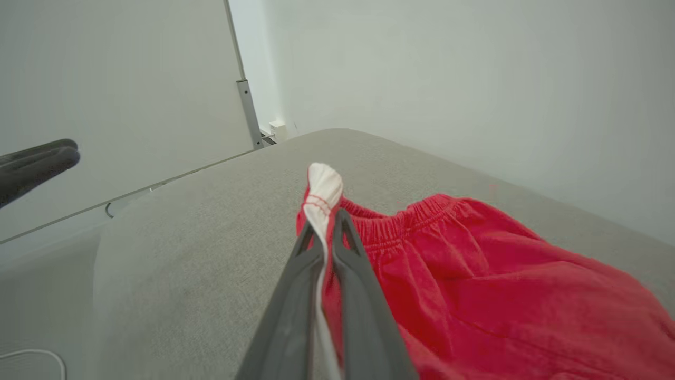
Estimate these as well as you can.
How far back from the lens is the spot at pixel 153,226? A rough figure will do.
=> Roughly 13 inches.
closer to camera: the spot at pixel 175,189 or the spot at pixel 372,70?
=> The spot at pixel 175,189 is the nearer one.
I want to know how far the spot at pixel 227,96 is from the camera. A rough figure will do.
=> 38 inches or so.
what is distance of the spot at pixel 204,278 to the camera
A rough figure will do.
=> I'd estimate 10 inches.
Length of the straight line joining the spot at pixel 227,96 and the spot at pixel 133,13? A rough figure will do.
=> 13 inches or so.
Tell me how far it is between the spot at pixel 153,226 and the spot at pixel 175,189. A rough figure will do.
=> Straight line: 4 inches.
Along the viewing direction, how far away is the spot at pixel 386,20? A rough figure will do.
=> It's 23 inches away.
